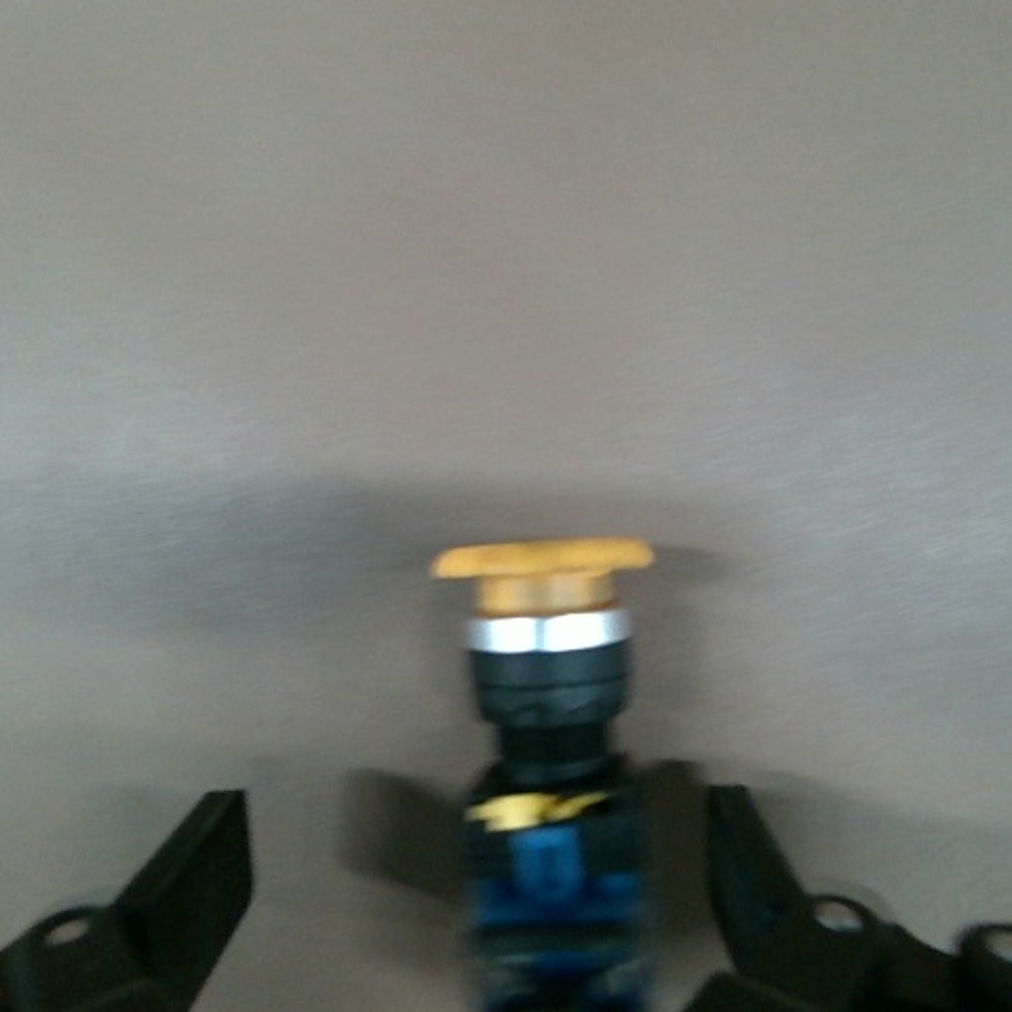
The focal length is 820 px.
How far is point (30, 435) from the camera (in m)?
0.183
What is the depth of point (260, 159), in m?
0.179
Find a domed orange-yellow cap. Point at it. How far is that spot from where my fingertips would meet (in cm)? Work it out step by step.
Where the fingertips would meet: pixel (478, 806), depth ≈ 16.4 cm
Domed orange-yellow cap: pixel (523, 578), depth ≈ 13.5 cm
Ahead = object depth − fingertip depth = 13.5 − 16.4 = -2.9 cm
Right of the fingertips ≈ 0.9 cm
Down from the fingertips ≈ -4.8 cm
Total distance = √(ahead² + right² + down²) = √((-2.9)² + 0.9² + (-4.8)²) = 5.7 cm
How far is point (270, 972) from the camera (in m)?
0.167
